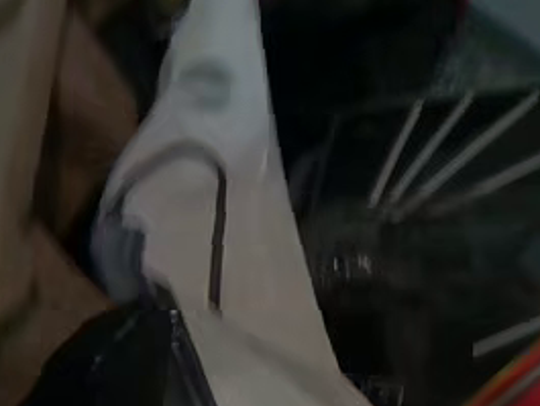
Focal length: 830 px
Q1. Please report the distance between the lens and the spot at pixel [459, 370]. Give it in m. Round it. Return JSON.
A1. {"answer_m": 0.21}

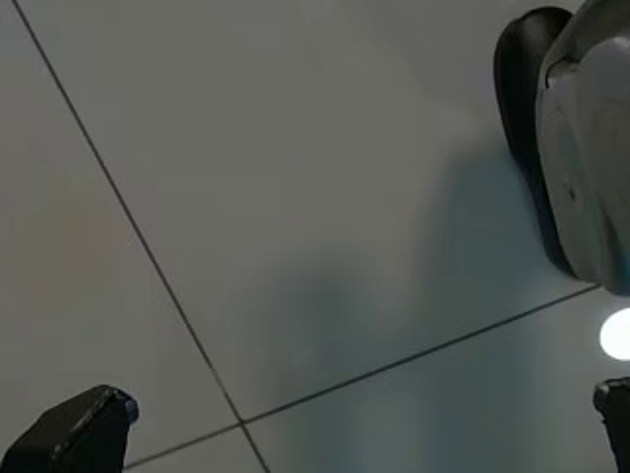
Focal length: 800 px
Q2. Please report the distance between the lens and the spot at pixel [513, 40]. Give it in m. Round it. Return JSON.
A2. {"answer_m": 0.57}

